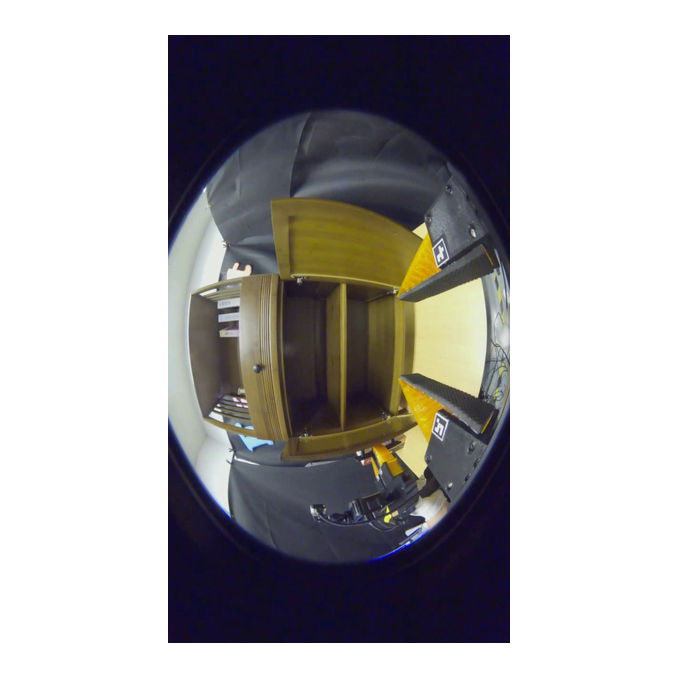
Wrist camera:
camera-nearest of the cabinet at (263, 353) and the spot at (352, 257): the spot at (352, 257)
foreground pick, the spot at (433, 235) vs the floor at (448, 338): the spot at (433, 235)
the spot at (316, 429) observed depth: 20.1 inches
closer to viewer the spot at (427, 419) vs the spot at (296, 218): the spot at (427, 419)
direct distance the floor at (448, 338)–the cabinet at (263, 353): 27.6 inches
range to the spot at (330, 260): 13.6 inches
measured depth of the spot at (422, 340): 21.9 inches
